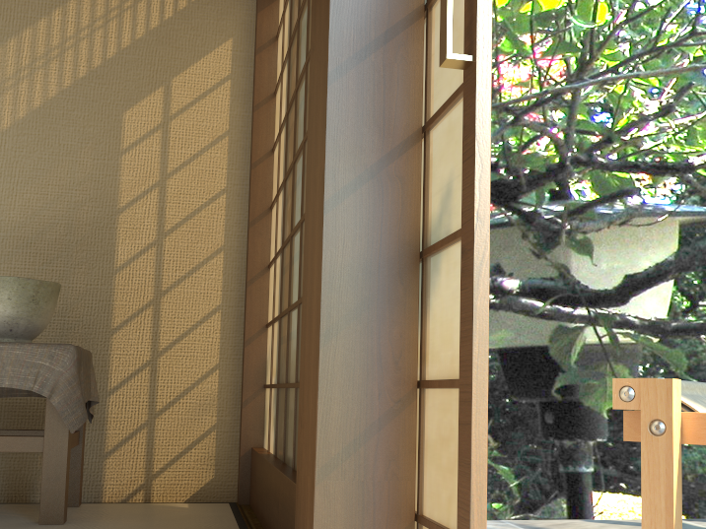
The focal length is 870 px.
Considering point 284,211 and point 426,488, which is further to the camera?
point 284,211

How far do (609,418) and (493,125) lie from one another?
9.71ft

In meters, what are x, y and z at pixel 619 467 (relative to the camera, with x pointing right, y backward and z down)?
(2.29, -7.37, 1.74)

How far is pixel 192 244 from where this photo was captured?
3.70 metres

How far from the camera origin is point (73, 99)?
3693mm

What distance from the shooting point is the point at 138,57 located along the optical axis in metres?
3.77

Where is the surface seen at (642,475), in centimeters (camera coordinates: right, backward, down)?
(54, -160, 39)

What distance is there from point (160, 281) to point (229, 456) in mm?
783

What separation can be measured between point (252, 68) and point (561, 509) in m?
5.31

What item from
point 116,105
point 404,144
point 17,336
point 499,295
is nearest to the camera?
point 404,144

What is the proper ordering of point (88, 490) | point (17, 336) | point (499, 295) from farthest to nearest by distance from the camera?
point (499, 295)
point (88, 490)
point (17, 336)

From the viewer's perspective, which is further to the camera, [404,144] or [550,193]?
[550,193]

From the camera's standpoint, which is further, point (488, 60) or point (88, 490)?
point (88, 490)

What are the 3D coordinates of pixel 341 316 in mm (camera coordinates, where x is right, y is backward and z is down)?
(-21, -1627, 98)

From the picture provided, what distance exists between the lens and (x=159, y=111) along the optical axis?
12.3 feet

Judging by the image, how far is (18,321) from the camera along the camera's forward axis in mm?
3025

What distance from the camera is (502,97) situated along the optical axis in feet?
27.6

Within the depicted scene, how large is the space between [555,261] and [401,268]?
6.52 m

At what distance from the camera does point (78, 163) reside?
12.0 ft

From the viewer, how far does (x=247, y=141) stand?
381cm

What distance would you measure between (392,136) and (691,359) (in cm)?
620

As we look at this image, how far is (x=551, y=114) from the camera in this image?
26.8ft

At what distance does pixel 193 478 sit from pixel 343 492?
214 centimetres
